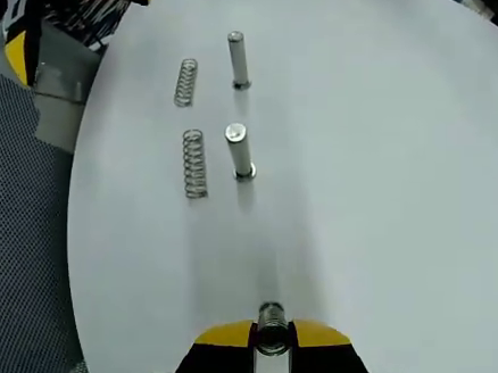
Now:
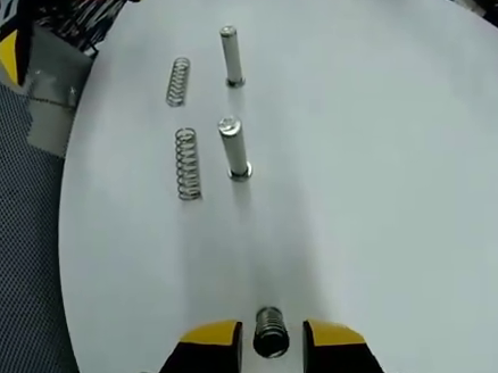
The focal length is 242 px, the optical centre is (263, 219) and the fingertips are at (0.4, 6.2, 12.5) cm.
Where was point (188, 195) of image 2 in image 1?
[195, 194]
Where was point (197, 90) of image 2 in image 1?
[204, 91]
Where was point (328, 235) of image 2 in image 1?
[328, 235]
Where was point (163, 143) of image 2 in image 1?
[170, 143]
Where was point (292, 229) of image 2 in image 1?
[295, 227]
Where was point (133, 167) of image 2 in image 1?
[142, 166]
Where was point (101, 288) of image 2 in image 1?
[110, 283]
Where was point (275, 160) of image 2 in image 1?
[279, 161]
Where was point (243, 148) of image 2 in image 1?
[248, 151]
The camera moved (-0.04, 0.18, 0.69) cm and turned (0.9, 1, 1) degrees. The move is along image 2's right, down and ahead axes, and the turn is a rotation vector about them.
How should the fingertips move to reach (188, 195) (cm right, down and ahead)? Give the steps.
Match in image 1: (195, 194)
Lens distortion: small
Corrected for the turn = (195, 194) rotated by (-0.9, -1, -1) degrees = (190, 199)
Parallax in y = 199 − 195 = 4 px, too small to triangulate
Depth by eye ≈ 16.4 cm
Right of the camera ≈ -5.3 cm
Down from the camera ≈ -1.7 cm
Offset = (right, down, depth) − fingertips = (-5.3, -1.7, 16.4) − (0.4, 6.2, 12.5) = (-5.7, -7.9, 3.9) cm
Between the fingers? no
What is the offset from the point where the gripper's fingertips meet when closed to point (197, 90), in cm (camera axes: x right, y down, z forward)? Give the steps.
Match in image 1: (204, 91)
Lens distortion: too large to triangulate
Depth by eye ≈ 18.6 cm
Right of the camera ≈ -5.9 cm
Down from the camera ≈ -11.4 cm
Offset = (right, down, depth) − fingertips = (-5.9, -11.4, 18.6) − (0.4, 6.2, 12.5) = (-6.3, -17.6, 6.1) cm
Between the fingers? no
